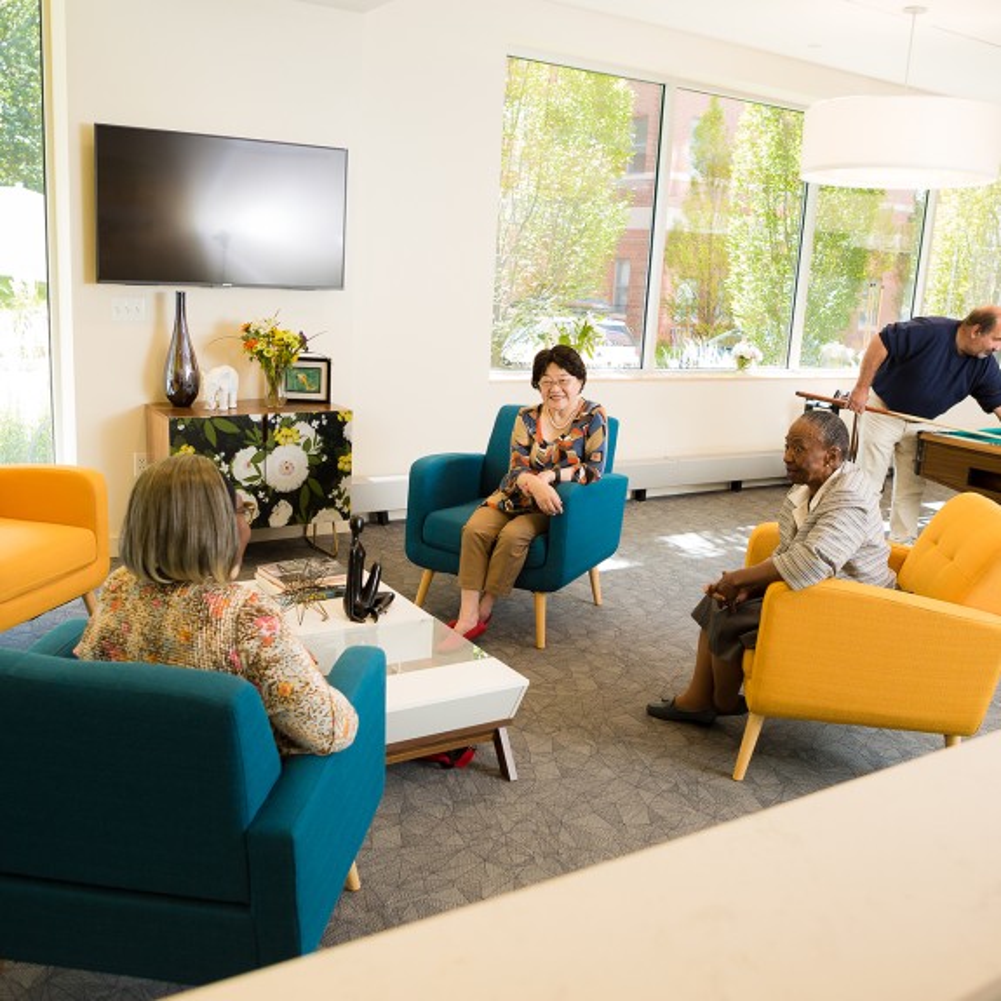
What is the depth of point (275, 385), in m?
5.062
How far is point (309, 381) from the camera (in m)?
5.227
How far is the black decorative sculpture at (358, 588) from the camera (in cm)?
326.0
